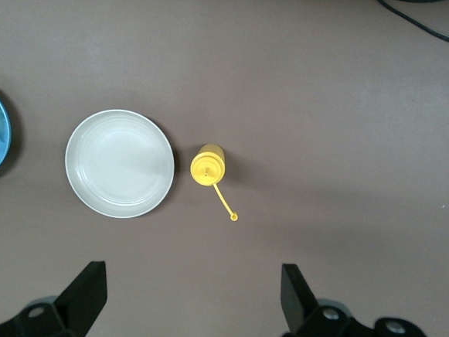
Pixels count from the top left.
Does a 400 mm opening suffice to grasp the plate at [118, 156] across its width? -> yep
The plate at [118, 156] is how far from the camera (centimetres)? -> approximately 55.1 cm
